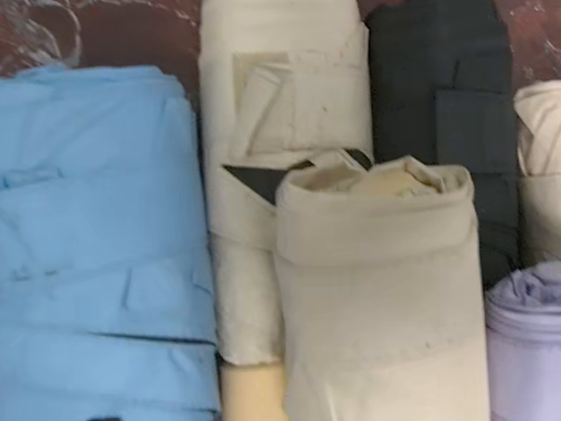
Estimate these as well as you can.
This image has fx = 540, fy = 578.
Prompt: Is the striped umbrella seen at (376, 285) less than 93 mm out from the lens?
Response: no

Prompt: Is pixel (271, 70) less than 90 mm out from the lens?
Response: no

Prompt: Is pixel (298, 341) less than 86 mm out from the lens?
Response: no

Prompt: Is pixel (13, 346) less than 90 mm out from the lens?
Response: no

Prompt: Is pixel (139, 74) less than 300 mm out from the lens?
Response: yes

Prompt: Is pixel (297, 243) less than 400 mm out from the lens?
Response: yes

